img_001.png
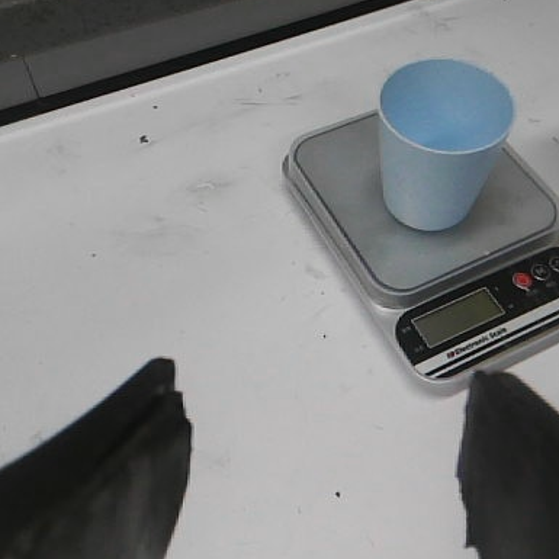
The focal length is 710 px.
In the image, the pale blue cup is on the right.
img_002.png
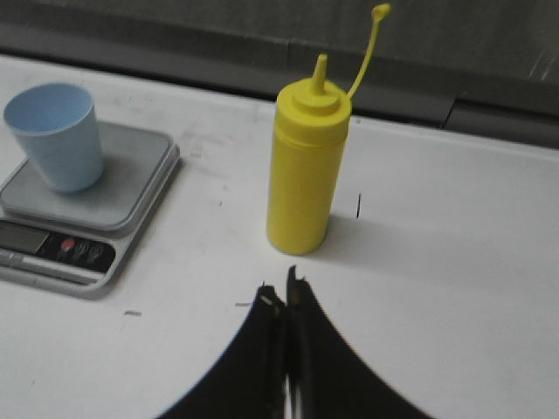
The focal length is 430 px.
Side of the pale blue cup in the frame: left.
